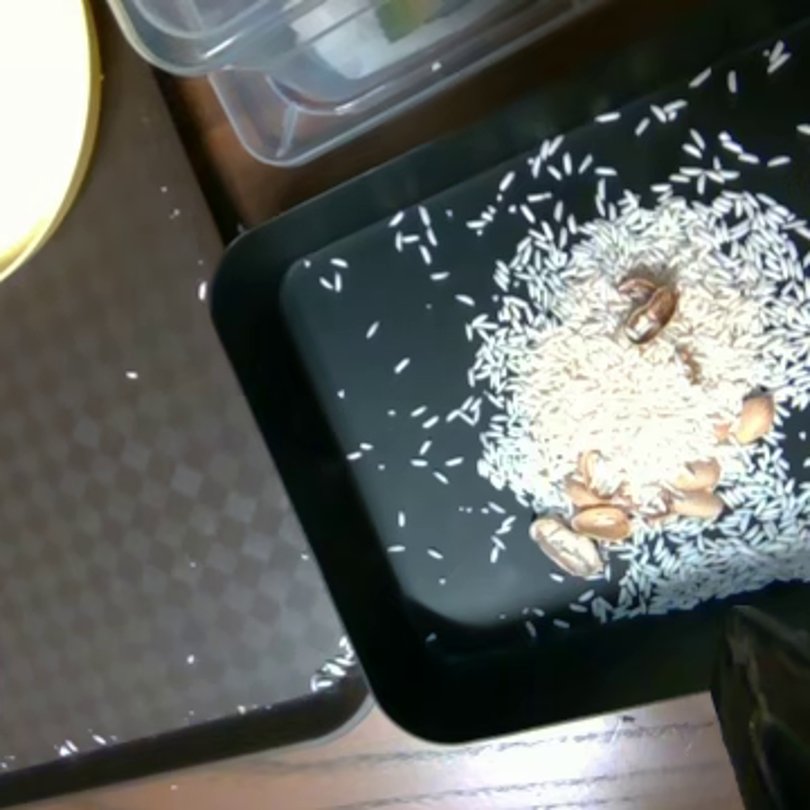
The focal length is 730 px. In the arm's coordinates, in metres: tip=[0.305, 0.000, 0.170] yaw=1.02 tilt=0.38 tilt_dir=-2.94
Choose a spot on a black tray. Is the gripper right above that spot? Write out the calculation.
Black tray: pixel (473, 685)
Spot straight below the gripper: (478, 427)
Error right in the image ≈ 0.003 m
Error up in the image ≈ -0.098 m
Image right, in the arm's axes = (cos(yaw), sin(yaw)) = (cos(1.02), sin(1.02)) = (0.523, 0.852)
Image up, in the arm's axes = (-sin(yaw), cos(yaw)) = (-0.852, 0.523)
Move = error right × image right + error up × image up = 0.003 × (0.523, 0.852) + (-0.098) × (-0.852, 0.523) = (0.085, -0.049) m
Target = tip + move = (0.305, 0.000) + (0.085, -0.049) = (0.390, -0.049) m
Length of the move = √(0.085² + (-0.049)²) = 0.098 m
Lined up (within 0.02 m)? 0.098 ≥ 0.02, so no
